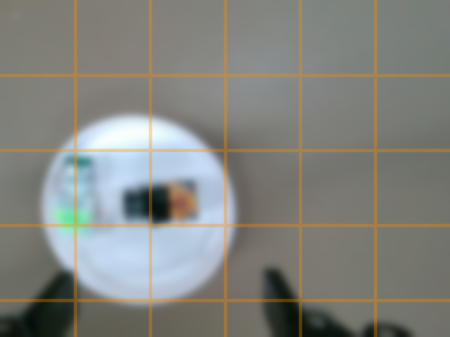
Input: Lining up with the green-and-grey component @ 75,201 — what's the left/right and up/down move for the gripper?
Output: 9.4 cm left, then 0.7 cm up
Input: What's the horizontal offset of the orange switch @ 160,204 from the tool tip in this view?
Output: 1.5 cm left
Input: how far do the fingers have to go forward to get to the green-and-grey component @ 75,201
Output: 13.0 cm
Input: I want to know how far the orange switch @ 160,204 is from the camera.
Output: 28.7 cm
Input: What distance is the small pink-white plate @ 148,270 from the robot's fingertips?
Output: 17.5 cm
